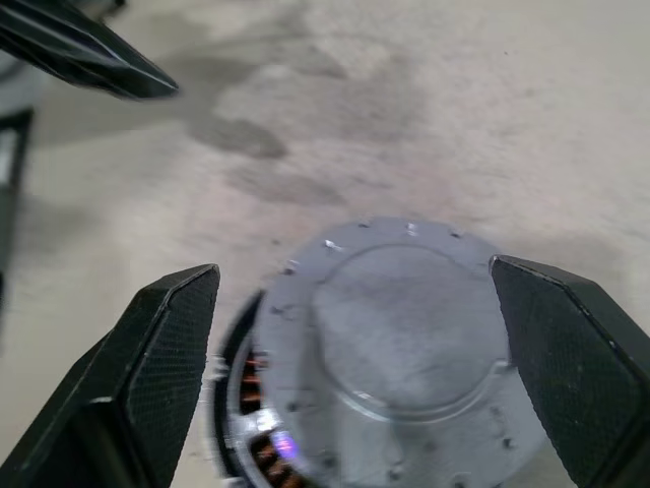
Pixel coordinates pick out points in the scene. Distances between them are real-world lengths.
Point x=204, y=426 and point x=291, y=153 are 15 centimeters apart.
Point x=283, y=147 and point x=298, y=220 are 5 centimeters apart.
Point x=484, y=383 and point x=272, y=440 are 6 centimeters apart.
